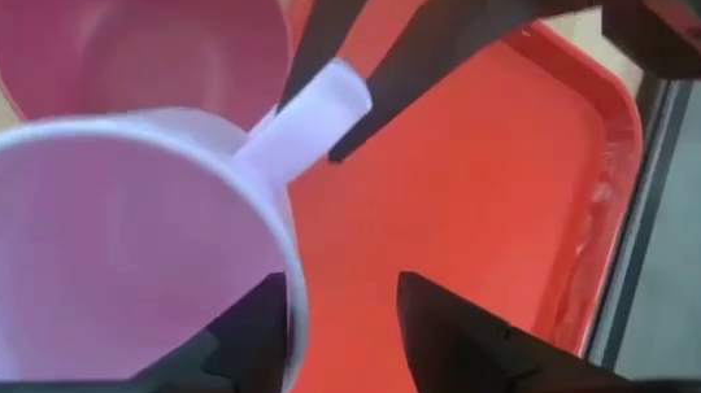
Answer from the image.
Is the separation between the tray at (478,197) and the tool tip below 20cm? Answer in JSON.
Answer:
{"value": false}
